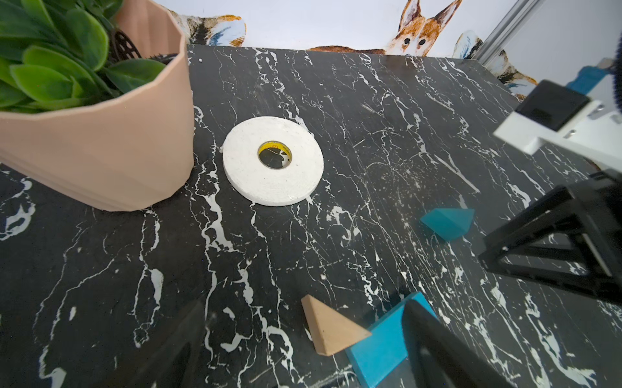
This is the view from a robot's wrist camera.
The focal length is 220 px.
Of pixel column 535, row 122 and pixel column 294, row 183, which one is farther from the camera? Reply in plain English. Answer: pixel column 294, row 183
Tell me how far into the scene pixel column 95, row 187 sits, measured from the camera. [centimeters] A rough figure will do. Reply in plain English. Answer: Estimated at 15 cm.
Find the distance between pixel column 235, row 311 and the camera. [centimeters] A rough figure will do. Reply in plain English. Answer: The depth is 18 cm.
Need depth of pixel column 514, row 341 from the camera. [centimeters] A rough figure will do. Reply in plain English. Answer: That's 22 cm.
